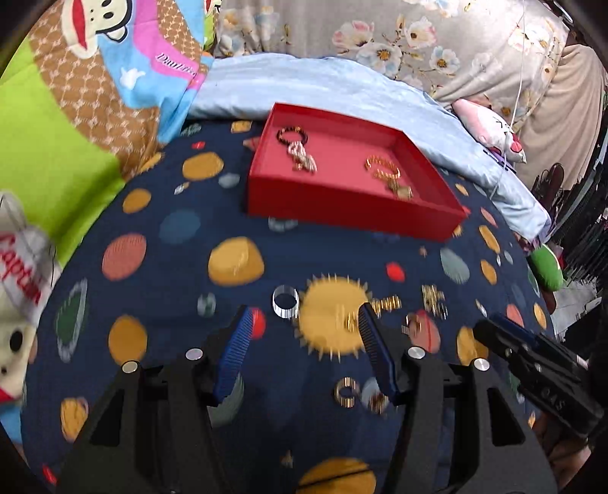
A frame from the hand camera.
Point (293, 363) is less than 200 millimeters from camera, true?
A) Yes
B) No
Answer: A
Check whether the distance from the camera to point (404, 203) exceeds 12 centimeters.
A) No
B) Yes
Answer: B
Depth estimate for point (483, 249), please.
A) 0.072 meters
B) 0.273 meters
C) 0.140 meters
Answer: B
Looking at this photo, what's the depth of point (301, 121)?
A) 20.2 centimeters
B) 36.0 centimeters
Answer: B
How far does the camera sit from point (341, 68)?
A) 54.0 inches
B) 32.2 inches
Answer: B
